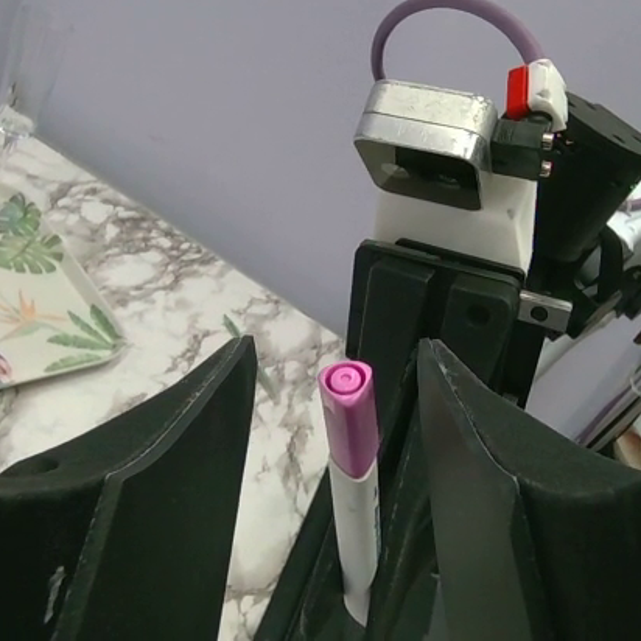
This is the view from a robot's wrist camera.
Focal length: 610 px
What depth would a depth sensor at the camera report for the pink cap near [349, 416] in inches?
Estimated at 5.4 in.
